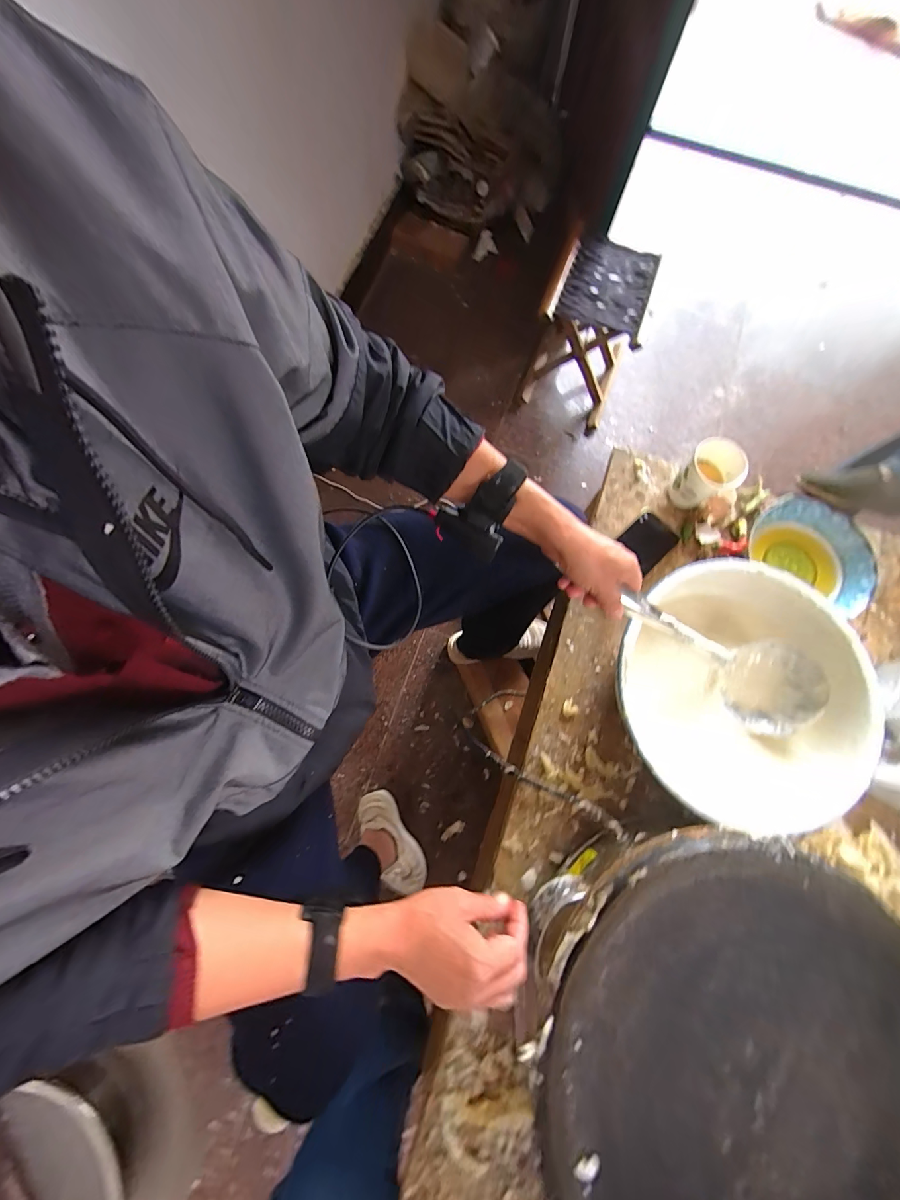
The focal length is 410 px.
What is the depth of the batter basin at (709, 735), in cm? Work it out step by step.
Endpoints: (748, 560), (748, 834)
Actual size ≈ 34.3 cm
Size in pixels = 834 − 560 = 274 px
Distance = focal length × actual size / size in pixels = 410 × 34.3 / 274 = 51.3 cm
